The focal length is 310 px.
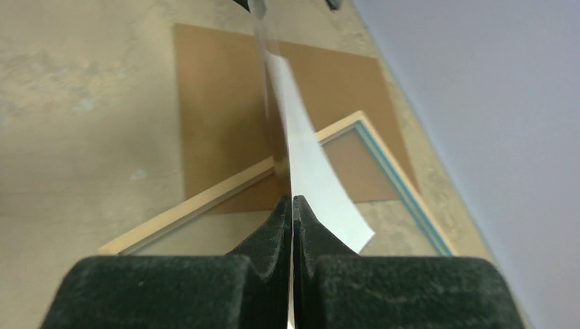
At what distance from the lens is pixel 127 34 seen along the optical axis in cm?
44.9

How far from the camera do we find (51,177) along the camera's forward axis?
13.54 inches

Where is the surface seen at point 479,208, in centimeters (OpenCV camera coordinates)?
(37.3, 8.7, 60.1)

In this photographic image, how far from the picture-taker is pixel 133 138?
396 millimetres

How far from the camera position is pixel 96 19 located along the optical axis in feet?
1.441

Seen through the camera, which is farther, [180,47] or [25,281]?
[180,47]

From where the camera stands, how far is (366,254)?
46.3cm

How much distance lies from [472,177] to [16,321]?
697 mm

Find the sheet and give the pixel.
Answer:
(308, 158)

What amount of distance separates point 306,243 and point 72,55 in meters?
0.460

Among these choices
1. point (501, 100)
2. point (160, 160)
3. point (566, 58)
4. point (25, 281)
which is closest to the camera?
point (25, 281)

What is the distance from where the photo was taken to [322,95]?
552 mm

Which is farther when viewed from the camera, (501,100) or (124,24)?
(501,100)

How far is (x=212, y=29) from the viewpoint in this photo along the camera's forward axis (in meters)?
0.512

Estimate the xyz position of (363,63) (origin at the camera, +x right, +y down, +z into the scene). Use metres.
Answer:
(0.149, -0.205, 0.633)

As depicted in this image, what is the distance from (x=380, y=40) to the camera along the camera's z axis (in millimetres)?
696

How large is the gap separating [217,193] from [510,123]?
49.8 cm
